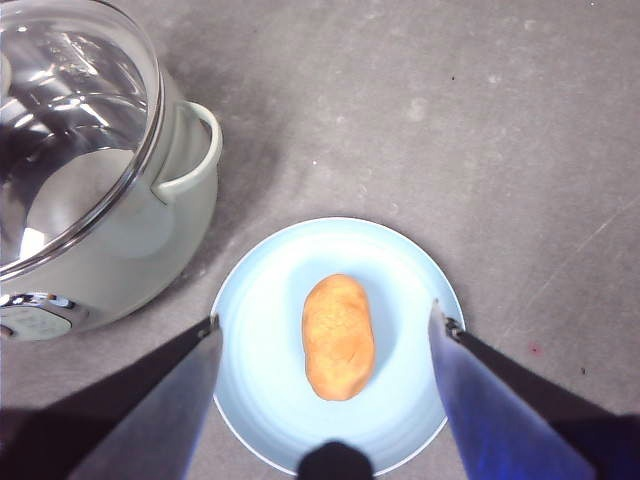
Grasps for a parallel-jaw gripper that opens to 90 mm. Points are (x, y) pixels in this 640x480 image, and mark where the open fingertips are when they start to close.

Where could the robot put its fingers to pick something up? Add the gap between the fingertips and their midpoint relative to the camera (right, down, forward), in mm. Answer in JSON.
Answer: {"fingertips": [[292, 339], [387, 334]], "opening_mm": 72, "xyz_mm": [9, 74, 340]}

